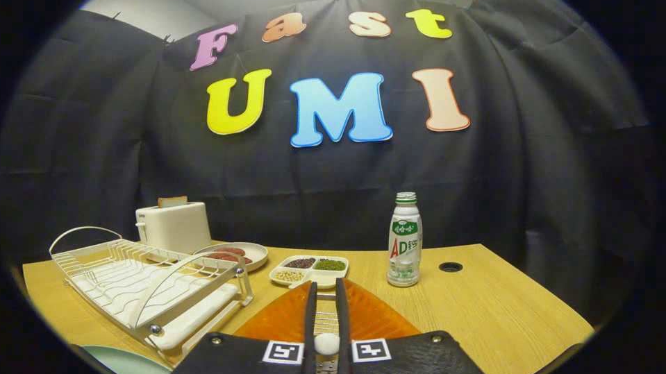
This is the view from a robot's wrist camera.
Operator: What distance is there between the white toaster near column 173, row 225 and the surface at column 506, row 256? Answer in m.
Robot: 1.047
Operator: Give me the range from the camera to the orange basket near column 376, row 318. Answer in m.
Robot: 0.087
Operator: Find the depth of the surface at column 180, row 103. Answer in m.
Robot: 0.783
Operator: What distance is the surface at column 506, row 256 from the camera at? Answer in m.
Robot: 0.595
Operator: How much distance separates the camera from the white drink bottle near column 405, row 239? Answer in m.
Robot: 0.353
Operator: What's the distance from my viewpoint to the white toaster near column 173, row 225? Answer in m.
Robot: 0.475
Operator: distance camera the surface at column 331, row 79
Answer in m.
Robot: 0.699
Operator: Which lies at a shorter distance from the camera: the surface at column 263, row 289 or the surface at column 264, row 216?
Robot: surface at column 263, row 289
